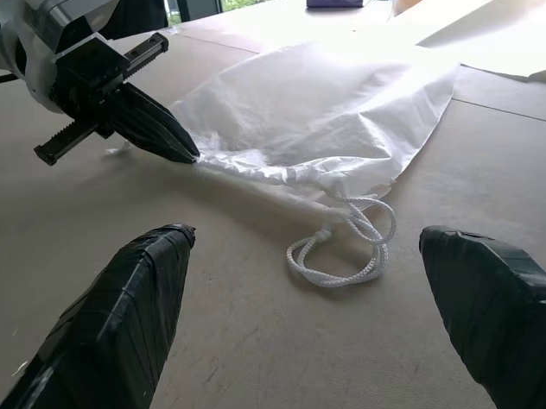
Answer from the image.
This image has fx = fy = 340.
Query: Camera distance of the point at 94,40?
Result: 0.203 m.
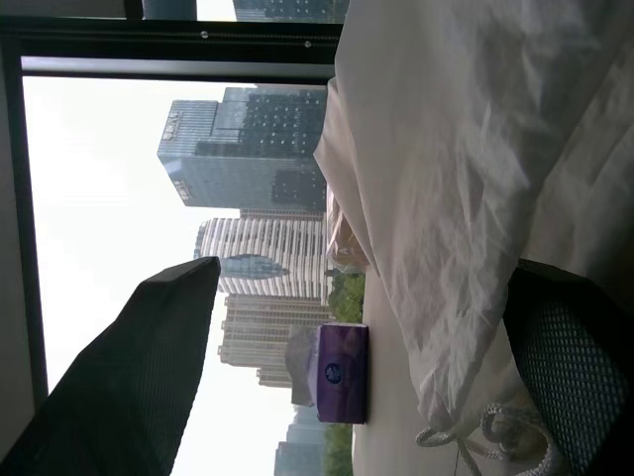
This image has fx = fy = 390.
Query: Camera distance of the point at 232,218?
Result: 1.129 m.
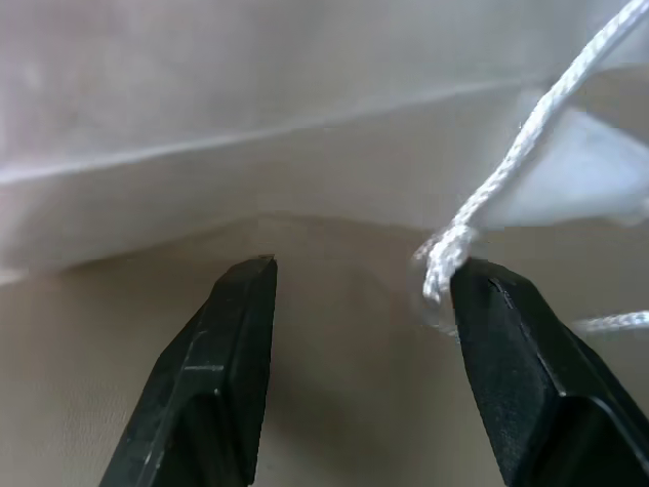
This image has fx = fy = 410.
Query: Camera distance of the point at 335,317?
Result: 0.097 m.
